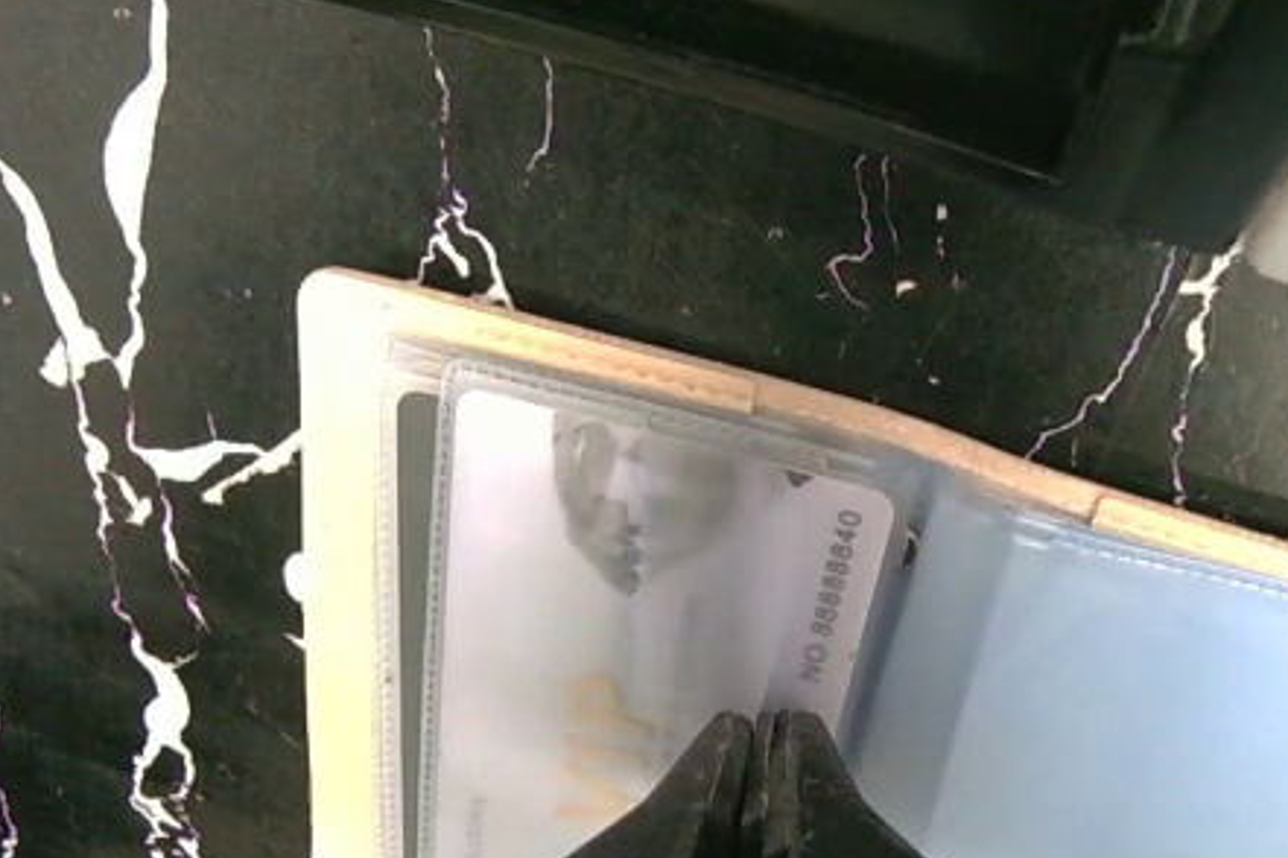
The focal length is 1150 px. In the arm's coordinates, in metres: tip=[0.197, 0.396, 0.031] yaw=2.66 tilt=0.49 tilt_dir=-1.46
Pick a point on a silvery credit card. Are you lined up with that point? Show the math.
Silvery credit card: pixel (644, 579)
Spot straight below the gripper: (784, 680)
Offset right in the image ≈ -0.015 m
Offset up in the image ≈ 0.019 m
Image right, in the arm's axes = (cos(yaw), sin(yaw)) = (cos(2.66), sin(2.66)) = (-0.886, 0.463)
Image up, in the arm's axes = (-sin(yaw), cos(yaw)) = (-0.463, -0.886)
Move = offset right × image right + offset up × image up = -0.015 × (-0.886, 0.463) + 0.019 × (-0.463, -0.886) = (0.004, -0.024) m
Goal = tip + move = (0.197, 0.396) + (0.004, -0.024) = (0.201, 0.372) m
Length of the move = √(0.004² + (-0.024)²) = 0.024 m
Lined up (within 0.02 m)? 0.024 ≥ 0.02, so no
